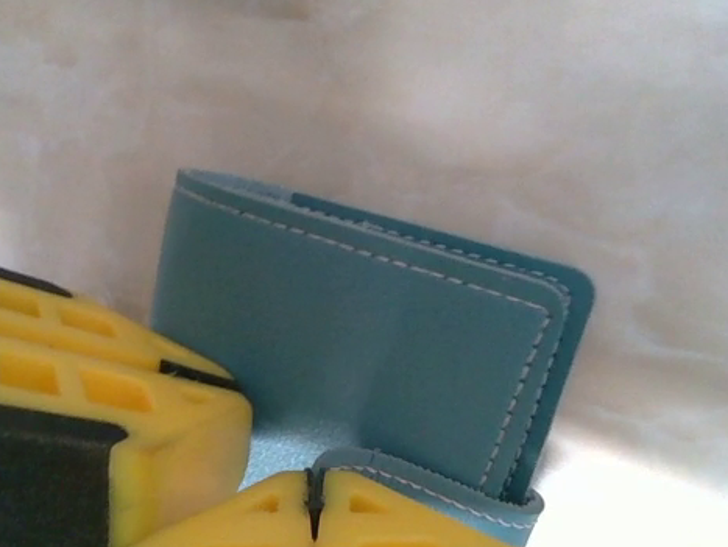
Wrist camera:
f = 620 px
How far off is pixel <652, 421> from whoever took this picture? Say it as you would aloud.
eleven centimetres
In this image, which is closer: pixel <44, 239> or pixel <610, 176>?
pixel <610, 176>
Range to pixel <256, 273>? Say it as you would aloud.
eleven centimetres
